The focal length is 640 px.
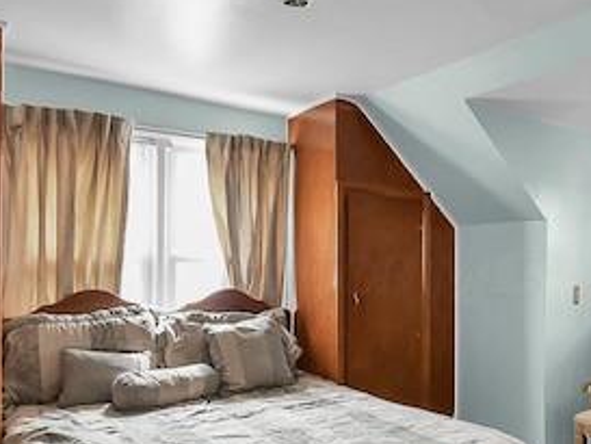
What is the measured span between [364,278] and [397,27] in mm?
1713

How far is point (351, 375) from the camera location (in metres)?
3.90

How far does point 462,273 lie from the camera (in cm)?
436

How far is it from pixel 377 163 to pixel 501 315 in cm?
128

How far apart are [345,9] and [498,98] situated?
1086 mm

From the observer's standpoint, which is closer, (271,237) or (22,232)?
(22,232)

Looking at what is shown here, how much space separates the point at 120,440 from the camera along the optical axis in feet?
8.44

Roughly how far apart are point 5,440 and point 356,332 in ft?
6.41

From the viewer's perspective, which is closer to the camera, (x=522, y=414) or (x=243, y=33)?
(x=243, y=33)

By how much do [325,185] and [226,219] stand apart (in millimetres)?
644

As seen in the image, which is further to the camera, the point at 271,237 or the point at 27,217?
the point at 271,237

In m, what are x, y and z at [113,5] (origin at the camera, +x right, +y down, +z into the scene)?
(-0.69, -0.85, 2.77)

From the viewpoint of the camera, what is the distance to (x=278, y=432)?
8.57 feet

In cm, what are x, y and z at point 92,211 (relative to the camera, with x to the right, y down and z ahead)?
(-105, -4, 367)

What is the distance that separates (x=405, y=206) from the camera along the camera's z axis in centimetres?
430

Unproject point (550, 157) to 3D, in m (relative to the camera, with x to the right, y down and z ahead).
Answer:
(1.54, -0.39, 3.66)

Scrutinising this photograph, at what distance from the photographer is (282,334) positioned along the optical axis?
3.70m

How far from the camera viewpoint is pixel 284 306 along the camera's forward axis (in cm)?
429

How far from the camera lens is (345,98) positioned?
397cm

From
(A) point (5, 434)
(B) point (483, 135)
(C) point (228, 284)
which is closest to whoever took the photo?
(A) point (5, 434)

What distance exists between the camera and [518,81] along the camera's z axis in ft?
9.80

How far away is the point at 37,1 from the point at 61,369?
5.35ft

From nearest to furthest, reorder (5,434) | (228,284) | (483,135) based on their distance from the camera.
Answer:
(5,434)
(483,135)
(228,284)
